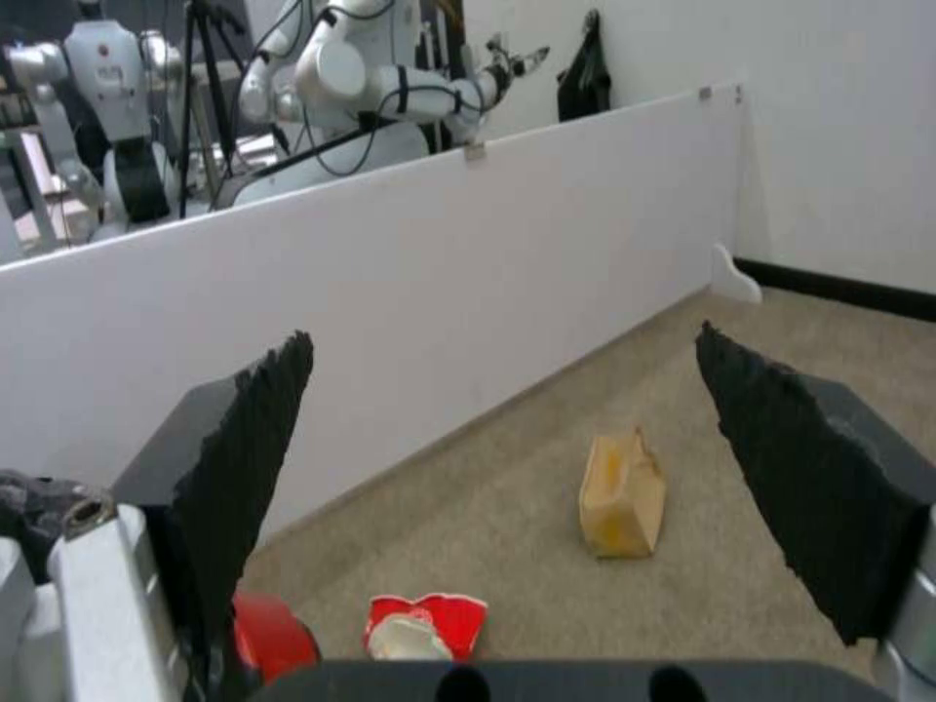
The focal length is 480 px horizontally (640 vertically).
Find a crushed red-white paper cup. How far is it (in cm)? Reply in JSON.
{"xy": [437, 627], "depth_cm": 57.6}
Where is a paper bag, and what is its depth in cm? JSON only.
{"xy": [622, 495], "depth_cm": 64.6}
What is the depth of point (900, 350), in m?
0.967
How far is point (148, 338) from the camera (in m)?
0.623
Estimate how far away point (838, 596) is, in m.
0.082
